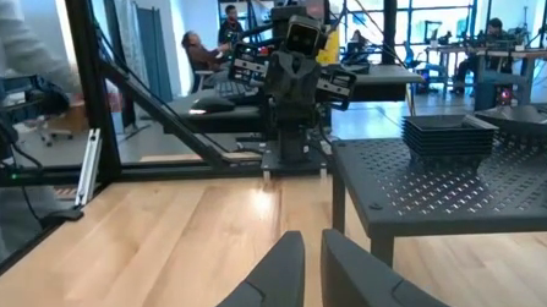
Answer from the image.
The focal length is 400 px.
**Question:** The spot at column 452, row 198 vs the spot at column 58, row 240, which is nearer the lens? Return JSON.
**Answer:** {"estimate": "spot at column 452, row 198"}

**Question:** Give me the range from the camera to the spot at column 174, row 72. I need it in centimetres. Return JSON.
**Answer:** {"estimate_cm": 467.5}

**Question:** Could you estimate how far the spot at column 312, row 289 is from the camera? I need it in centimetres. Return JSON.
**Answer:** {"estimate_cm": 40.7}

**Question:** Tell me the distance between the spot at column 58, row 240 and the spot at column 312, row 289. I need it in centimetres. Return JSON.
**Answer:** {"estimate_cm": 36.9}

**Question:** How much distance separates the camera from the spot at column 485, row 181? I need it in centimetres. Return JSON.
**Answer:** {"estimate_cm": 31.0}

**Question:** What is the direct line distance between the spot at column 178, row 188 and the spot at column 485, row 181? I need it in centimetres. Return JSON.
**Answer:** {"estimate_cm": 54.1}

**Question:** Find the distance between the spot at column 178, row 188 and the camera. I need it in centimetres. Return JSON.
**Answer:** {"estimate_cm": 72.8}

